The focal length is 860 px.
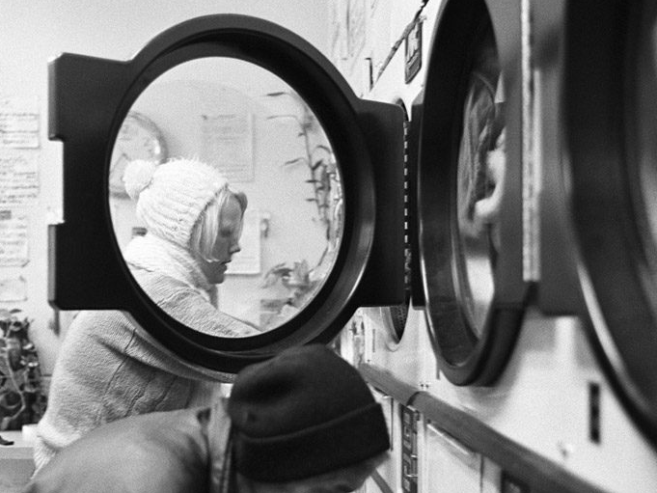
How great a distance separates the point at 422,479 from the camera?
1554 mm

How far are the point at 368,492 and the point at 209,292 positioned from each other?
2.67 feet

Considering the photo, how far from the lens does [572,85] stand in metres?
0.75

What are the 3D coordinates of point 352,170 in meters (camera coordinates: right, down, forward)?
(0.04, -0.14, 1.56)

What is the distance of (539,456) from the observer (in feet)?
2.94

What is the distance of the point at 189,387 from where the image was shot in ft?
5.70

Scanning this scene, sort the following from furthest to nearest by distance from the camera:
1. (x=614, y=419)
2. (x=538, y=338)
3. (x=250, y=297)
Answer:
(x=250, y=297) > (x=538, y=338) > (x=614, y=419)

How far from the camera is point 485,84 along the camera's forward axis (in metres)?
1.25

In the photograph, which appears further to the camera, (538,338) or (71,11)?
(71,11)

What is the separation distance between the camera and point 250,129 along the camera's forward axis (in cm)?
216

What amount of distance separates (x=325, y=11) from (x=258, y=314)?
7.58ft

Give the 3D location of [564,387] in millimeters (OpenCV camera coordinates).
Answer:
(226, 135, 839)

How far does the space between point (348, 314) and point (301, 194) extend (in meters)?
1.82

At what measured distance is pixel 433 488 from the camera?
4.77 ft

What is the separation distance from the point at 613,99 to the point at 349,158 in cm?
84

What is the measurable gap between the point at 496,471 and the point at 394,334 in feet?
2.46

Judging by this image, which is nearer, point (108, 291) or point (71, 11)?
point (108, 291)

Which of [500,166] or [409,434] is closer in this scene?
[500,166]

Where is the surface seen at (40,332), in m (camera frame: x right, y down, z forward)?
(-1.33, 0.40, 3.89)

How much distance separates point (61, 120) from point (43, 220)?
8.80ft

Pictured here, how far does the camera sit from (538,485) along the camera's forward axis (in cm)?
85

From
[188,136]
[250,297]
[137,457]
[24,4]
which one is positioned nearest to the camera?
[137,457]

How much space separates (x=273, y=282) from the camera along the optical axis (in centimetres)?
276
